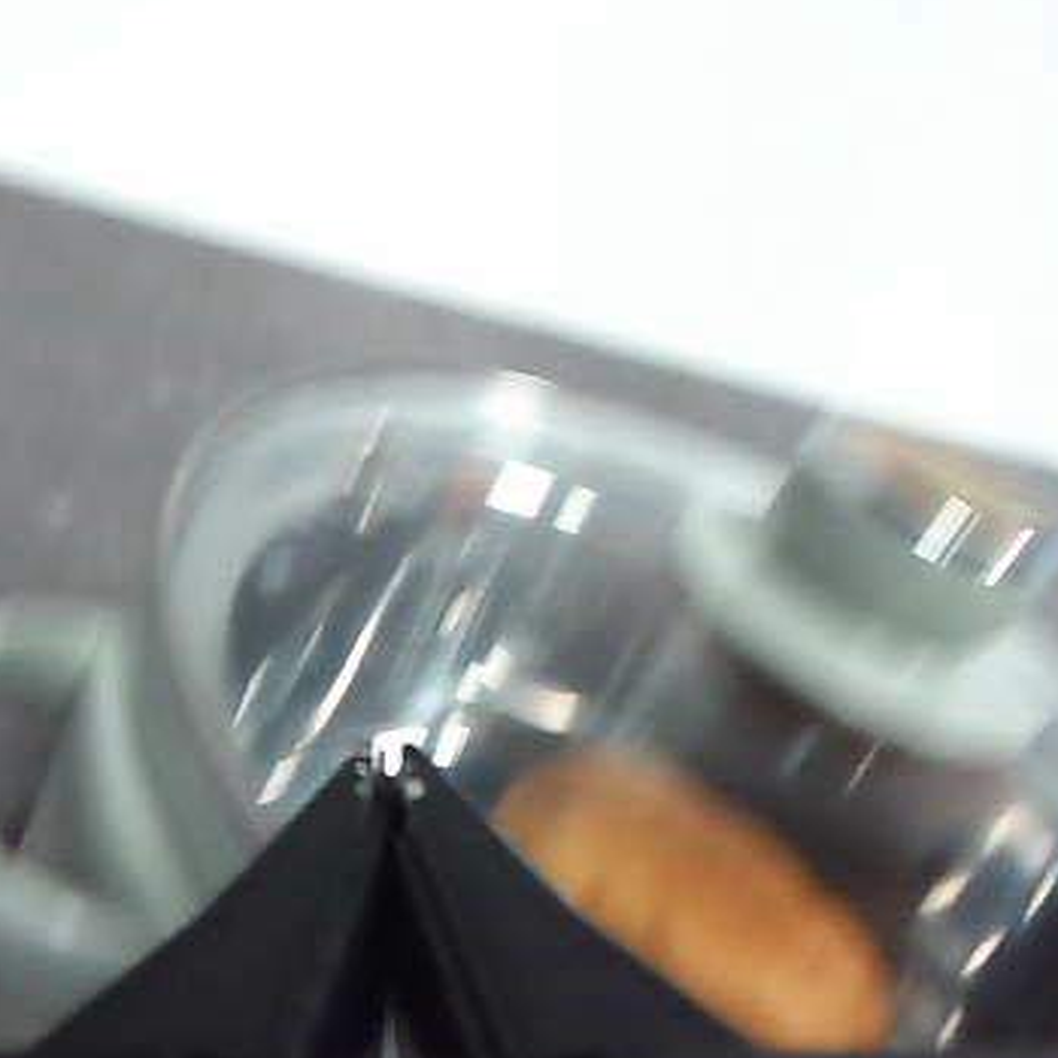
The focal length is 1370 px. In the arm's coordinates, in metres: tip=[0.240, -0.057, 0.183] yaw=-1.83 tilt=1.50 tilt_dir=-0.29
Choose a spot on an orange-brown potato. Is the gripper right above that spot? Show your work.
Orange-brown potato: at (695, 889)
Where the gripper would land: below the image
Error right in the image ~ 0.104 m
Error up in the image ~ 0.125 m
Image right, in the arm's axes = (cos(yaw), sin(yaw)) = (cos(-1.83), sin(-1.83)) = (-0.256, -0.967)
Image up, in the arm's axes = (-sin(yaw), cos(yaw)) = (0.967, -0.256)
Move = error right * image right + error up * image up = 0.104 * (-0.256, -0.967) + 0.125 * (0.967, -0.256) = (0.094, -0.133) m
New position = tip + move = (0.240, -0.057) + (0.094, -0.133) = (0.334, -0.190) m
Length of the move = sqrt(0.094**2 + (-0.133)**2) = 0.163 m
Lined up (within 0.02 m)? 0.163 >= 0.02, so no
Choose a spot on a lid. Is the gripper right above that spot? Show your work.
Lid: at (425, 574)
Where the gripper would land: below the image
Error right in the image ~ 0.034 m
Error up in the image ~ 0.183 m
Image right, in the arm's axes = (cos(yaw), sin(yaw)) = (cos(-1.83), sin(-1.83)) = (-0.256, -0.967)
Image up, in the arm's axes = (-sin(yaw), cos(yaw)) = (0.967, -0.256)
Move = error right * image right + error up * image up = 0.034 * (-0.256, -0.967) + 0.183 * (0.967, -0.256) = (0.168, -0.080) m
New position = tip + move = (0.240, -0.057) + (0.168, -0.080) = (0.408, -0.137) m
Length of the move = sqrt(0.168**2 + (-0.080)**2) = 0.186 m
Lined up (within 0.02 m)? 0.186 >= 0.02, so no
